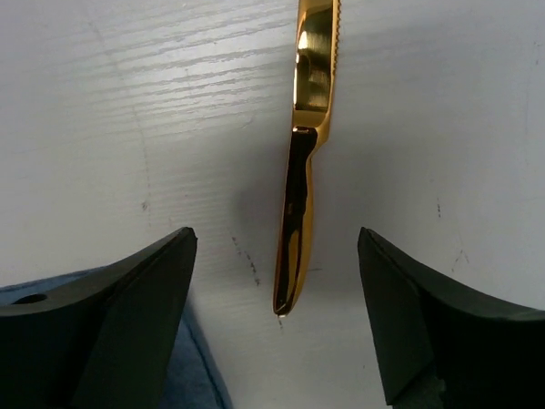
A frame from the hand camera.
how far do the fingers have to go forward to get to the gold knife at (318,17)
Give it in meters.

about 0.082 m

Is the gripper pointing at the gold knife at (318,17) tightly enough, meaning within 0.03 m?

no

